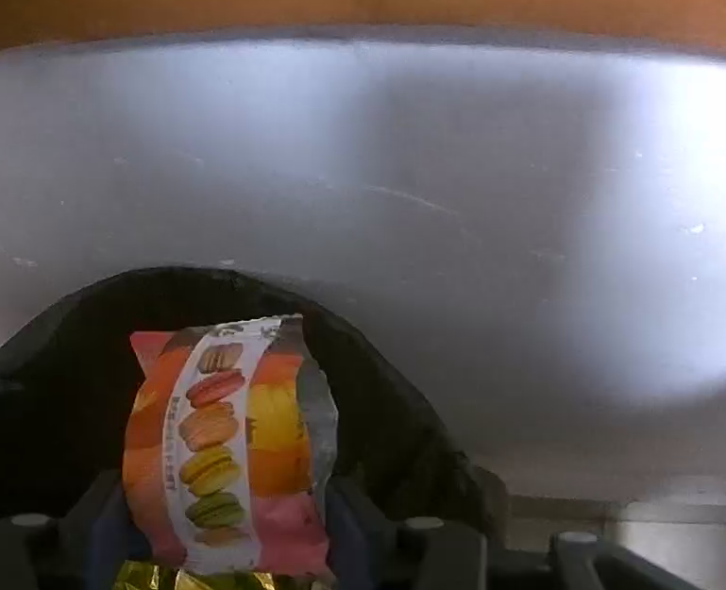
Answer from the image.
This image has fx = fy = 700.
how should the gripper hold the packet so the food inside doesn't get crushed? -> grip it gently by the sides with only light pressure.
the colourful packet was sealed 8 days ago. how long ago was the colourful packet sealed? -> 8 days ago
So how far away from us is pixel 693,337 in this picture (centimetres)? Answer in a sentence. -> The range from the camera to pixel 693,337 is 31.3cm.
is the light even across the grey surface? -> no, it has bright glare on the right and darker shadowy patches elsewhere.
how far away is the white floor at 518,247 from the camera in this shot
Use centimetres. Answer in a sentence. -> The white floor at 518,247 has a depth from the camera of 26.9cm.
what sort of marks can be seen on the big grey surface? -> it has a few faint, pale scratches and scuffs.
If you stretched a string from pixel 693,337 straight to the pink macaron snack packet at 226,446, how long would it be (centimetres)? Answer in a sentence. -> Pixel 693,337 and the pink macaron snack packet at 226,446 are 26.3cm apart.
